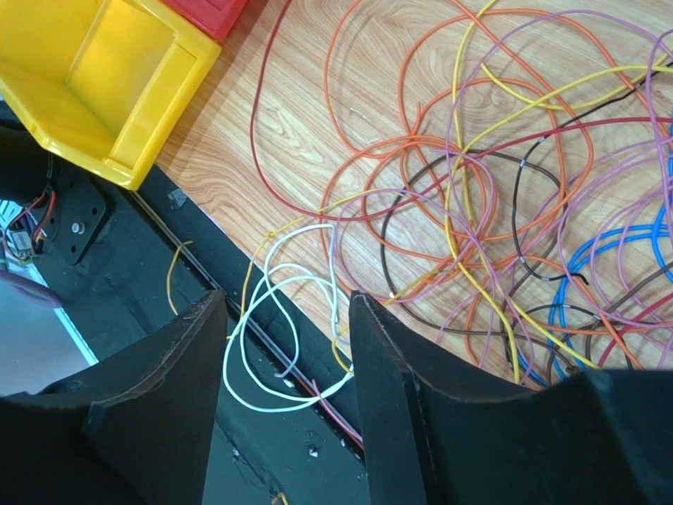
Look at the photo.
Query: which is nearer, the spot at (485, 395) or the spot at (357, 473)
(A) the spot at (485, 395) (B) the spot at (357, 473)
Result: (A)
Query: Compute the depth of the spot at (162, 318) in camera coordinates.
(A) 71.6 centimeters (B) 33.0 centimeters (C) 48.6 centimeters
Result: (B)
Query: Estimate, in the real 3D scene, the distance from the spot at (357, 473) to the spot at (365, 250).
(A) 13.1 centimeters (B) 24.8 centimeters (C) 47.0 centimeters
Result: (A)
